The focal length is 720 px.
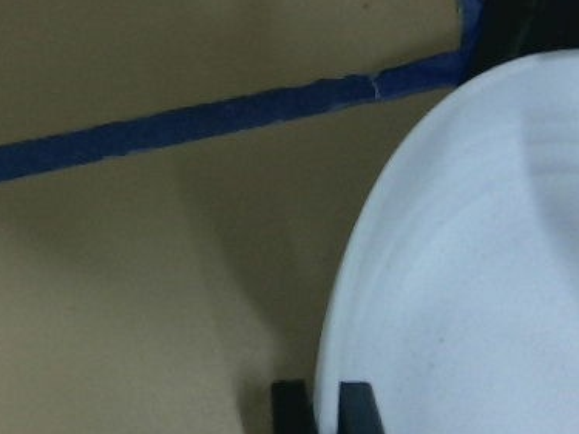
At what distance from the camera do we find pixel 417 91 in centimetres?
20.6

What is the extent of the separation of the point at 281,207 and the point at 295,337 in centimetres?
4.0

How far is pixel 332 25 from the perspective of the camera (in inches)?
7.72

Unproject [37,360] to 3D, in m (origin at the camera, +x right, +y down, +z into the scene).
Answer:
(-0.071, 0.040, 0.202)

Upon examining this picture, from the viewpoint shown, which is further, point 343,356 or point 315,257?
point 315,257

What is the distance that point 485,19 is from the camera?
0.668 ft

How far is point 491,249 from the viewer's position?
0.653ft

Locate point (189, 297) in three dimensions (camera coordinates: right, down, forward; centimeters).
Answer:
(-2.9, 2.3, 20.7)

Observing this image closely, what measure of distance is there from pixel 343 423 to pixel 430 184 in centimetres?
6.6

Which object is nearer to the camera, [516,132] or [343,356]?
[343,356]

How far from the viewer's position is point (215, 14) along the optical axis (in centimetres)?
18.9

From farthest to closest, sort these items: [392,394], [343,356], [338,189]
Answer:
[338,189]
[392,394]
[343,356]

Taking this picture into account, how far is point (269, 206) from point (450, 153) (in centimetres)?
5.4

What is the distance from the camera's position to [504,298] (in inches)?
7.94

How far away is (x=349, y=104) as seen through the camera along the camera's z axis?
0.666ft

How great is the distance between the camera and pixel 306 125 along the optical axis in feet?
0.662

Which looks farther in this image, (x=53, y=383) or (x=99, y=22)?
(x=53, y=383)

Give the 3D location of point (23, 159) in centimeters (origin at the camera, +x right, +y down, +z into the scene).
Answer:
(-7.1, -1.5, 18.7)

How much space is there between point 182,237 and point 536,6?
11.8 centimetres

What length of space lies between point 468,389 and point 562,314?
0.116 ft

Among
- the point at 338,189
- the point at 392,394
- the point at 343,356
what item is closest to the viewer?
the point at 343,356

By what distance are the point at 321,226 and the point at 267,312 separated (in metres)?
0.030

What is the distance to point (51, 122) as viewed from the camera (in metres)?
0.187
